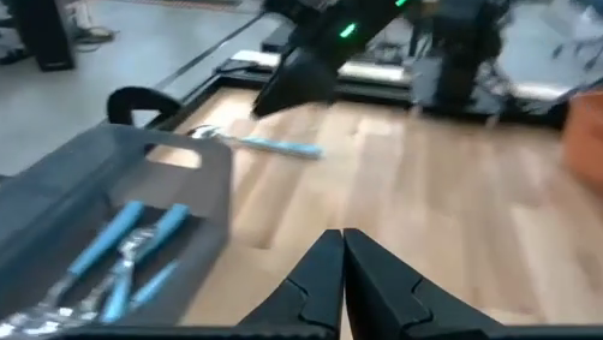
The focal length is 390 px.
Depth of the surface at (233,112) minus depth of the surface at (328,5)?
[A] 0.118 metres [B] 0.189 metres
=> [B]
Give the depth of the surface at (119,150) relative to the camera.
[A] 1.023 metres [B] 0.360 metres [C] 0.607 metres
=> [B]
Find the real distance, not the image one, between the surface at (328,5) and the surface at (304,43).
[A] 0.063 metres [B] 0.039 metres
=> [A]
Now determine: the surface at (548,188) or the surface at (304,43), which is farther from the camera?
[A] the surface at (548,188) [B] the surface at (304,43)
=> [A]
Is the surface at (484,42) set back farther from the camera than the surface at (249,237)?
[A] No [B] Yes
=> [B]
